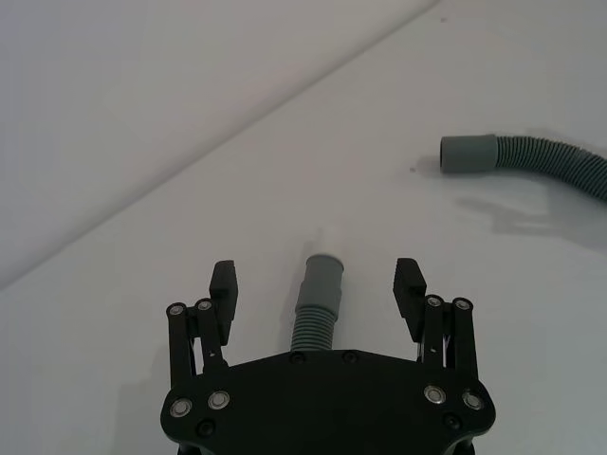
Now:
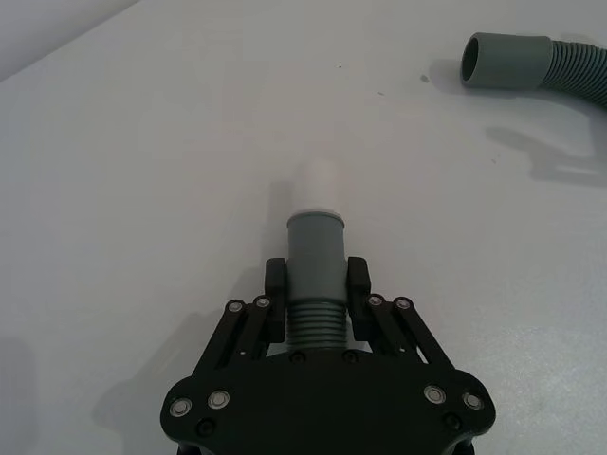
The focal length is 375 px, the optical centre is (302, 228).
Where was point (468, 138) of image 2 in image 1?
[438, 206]
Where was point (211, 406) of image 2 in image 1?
on the gripper
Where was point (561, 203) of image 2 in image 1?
[512, 247]
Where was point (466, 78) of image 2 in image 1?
[441, 166]
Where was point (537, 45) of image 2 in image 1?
[485, 141]
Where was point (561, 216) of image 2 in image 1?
[511, 256]
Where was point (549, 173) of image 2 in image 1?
[505, 227]
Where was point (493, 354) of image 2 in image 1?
hidden
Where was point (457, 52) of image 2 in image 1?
[438, 150]
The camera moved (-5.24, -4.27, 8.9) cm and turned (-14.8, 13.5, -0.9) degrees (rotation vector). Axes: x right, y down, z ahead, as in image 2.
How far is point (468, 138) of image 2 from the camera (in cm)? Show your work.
Same point in image 1: (438, 206)
Lens distortion: small
Without the rotation = (438, 206) rotated by (14.8, -13.5, 0.9) degrees = (349, 110)
Shift in x = 349 - 468 = -119 px
Pixels from centre = 349 - 302 = 47 px
Depth = (focal length × move right - pixels from centre × move ahead) / shift = (375 × (-5.24) - 47 × 8.9) / (-119) = (-1965 - 418.3) / (-119) = -2383.3 / (-119) = 20.0 cm
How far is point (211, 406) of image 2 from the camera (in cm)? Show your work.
Same point in image 1: it moves with the camera, so can't triangulate
Depth by eye ≈ 9.0 cm
